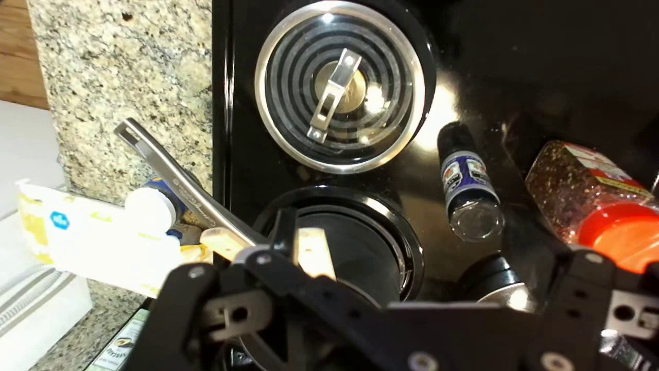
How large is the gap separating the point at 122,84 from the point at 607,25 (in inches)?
21.69

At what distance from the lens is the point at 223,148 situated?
0.46m

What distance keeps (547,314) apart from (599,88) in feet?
1.18

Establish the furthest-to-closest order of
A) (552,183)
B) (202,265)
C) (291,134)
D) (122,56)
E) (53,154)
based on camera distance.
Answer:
1. (53,154)
2. (122,56)
3. (291,134)
4. (552,183)
5. (202,265)

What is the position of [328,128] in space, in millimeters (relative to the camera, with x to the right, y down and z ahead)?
(-4, -62, 406)

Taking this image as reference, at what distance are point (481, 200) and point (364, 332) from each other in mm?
262

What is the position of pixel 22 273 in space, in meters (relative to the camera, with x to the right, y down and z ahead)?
(-0.639, 0.181, 0.781)

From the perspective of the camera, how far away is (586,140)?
38.1 cm

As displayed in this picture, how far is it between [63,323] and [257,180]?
0.52 metres

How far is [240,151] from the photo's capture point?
45.9cm

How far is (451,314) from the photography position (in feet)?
0.31

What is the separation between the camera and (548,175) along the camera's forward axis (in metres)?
0.36

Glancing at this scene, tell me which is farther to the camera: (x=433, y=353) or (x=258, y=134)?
(x=258, y=134)

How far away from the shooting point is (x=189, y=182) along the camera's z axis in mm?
352

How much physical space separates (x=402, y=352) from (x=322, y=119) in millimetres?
308

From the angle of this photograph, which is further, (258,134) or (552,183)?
(258,134)

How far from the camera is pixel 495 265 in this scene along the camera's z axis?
18.67 inches

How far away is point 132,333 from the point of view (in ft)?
1.96

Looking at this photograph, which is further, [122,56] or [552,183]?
[122,56]

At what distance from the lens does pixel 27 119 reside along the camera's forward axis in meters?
1.47

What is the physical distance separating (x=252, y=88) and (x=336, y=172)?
0.435ft

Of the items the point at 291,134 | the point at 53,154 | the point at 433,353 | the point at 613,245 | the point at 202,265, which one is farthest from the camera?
the point at 53,154

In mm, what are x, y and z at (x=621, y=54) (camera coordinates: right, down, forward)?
(260, -119, 341)
